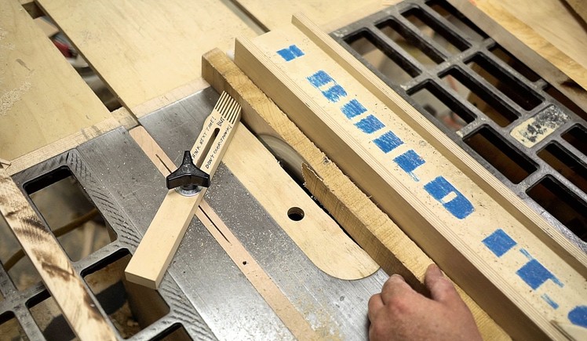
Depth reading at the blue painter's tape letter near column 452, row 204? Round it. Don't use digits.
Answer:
ninety-five centimetres
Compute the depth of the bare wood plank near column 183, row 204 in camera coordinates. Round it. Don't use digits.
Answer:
ninety-six centimetres
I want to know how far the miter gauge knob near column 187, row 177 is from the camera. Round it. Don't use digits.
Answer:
ninety-five centimetres
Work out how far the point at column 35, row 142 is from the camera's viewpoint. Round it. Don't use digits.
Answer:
one hundred two centimetres
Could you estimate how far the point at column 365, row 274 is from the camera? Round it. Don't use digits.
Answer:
ninety-four centimetres
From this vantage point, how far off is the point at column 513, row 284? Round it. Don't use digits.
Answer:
eighty-nine centimetres
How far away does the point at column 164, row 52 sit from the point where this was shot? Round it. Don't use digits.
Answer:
one hundred seventeen centimetres
